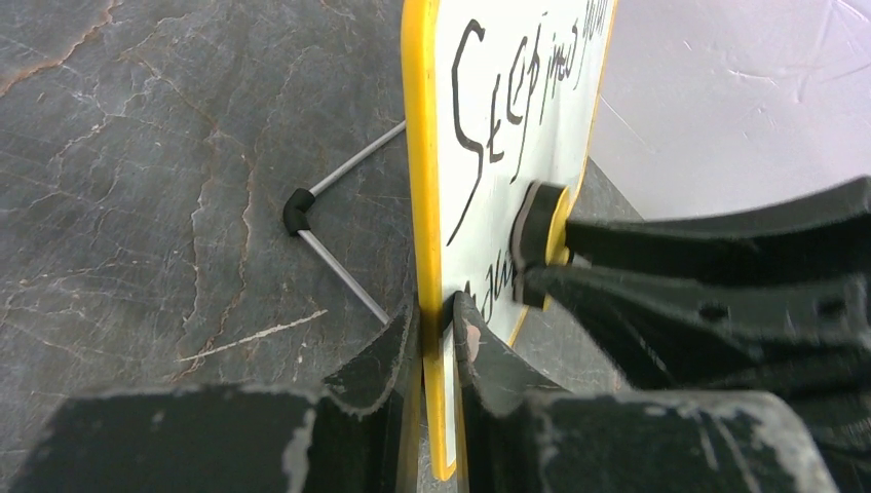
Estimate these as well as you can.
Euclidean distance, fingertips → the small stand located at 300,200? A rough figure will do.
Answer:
About 12 centimetres from the small stand located at 300,200.
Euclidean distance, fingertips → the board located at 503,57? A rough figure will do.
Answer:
About 8 centimetres from the board located at 503,57.
